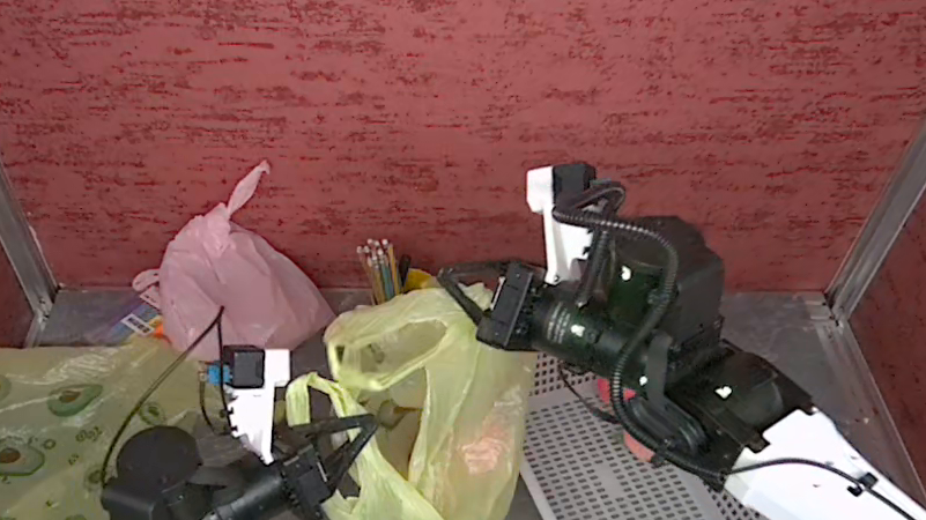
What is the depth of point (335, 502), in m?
0.722
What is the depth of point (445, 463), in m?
0.753
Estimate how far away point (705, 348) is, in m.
0.579
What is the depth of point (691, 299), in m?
0.517
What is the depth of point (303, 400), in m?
0.677
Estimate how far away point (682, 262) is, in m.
0.523
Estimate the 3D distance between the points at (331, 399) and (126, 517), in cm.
20.4
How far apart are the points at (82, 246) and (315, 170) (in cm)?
38.0
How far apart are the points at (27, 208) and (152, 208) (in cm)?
17.4
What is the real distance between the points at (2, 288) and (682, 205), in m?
0.947
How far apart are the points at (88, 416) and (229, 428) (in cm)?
47.3
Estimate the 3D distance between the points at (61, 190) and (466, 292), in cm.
70.7
